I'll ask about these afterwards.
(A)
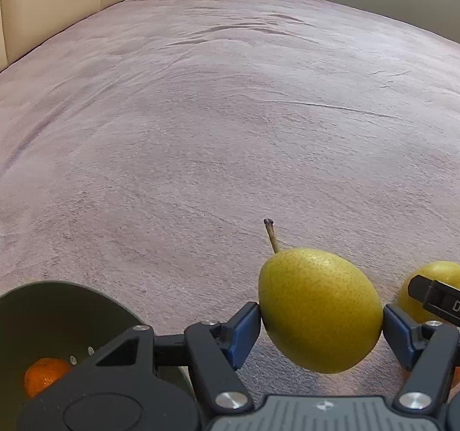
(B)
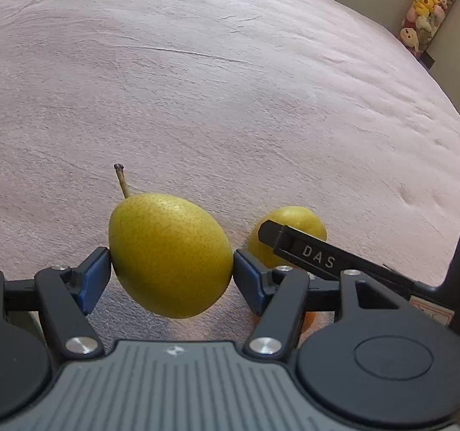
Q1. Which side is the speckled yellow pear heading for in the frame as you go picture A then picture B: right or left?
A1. left

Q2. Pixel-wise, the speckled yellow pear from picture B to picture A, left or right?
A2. right

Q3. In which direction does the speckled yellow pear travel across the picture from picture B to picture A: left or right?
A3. right

